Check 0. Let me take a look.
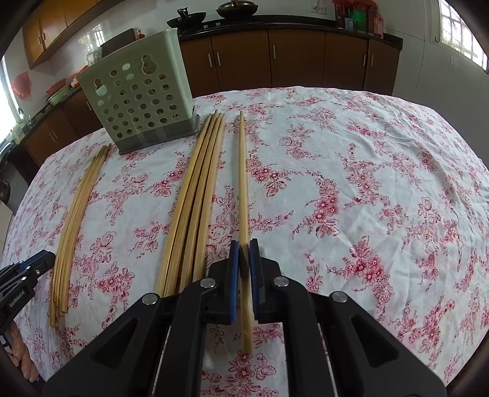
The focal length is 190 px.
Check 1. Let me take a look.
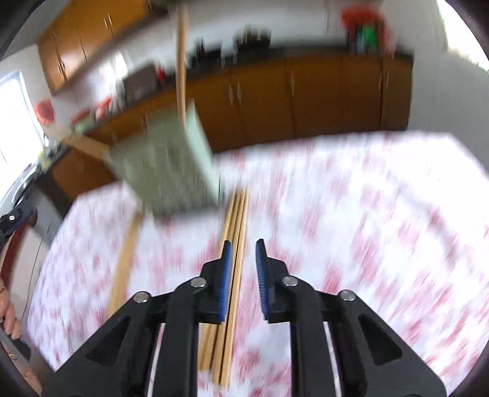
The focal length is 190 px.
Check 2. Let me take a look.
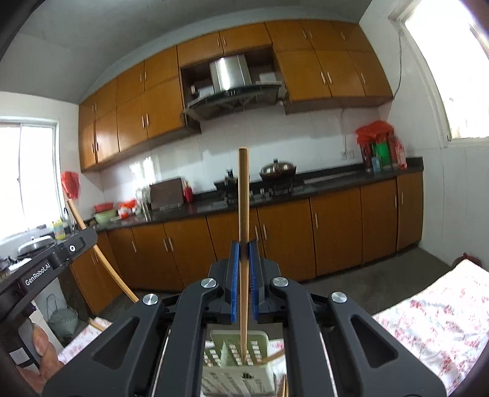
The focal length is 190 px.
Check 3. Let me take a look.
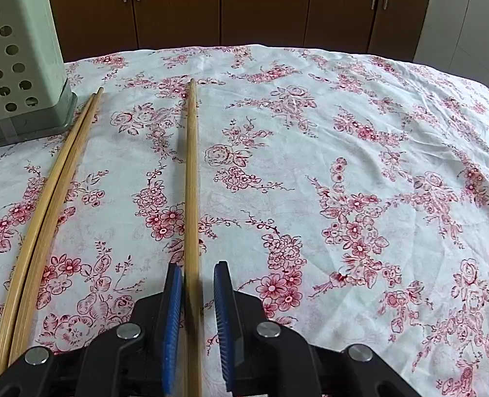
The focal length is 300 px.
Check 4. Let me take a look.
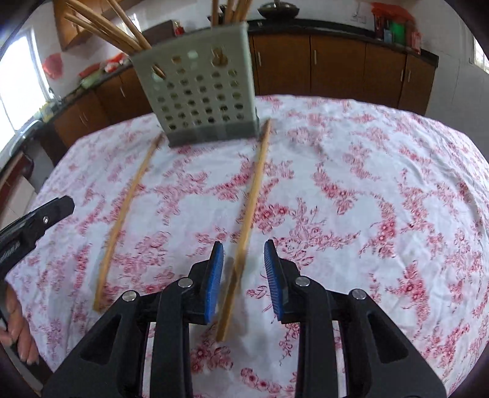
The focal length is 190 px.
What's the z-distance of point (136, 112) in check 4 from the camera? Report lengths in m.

1.353

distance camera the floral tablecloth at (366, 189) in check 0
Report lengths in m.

0.144

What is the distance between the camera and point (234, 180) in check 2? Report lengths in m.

1.396

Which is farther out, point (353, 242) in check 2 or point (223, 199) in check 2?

point (223, 199) in check 2

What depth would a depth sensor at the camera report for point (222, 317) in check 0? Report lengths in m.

0.063

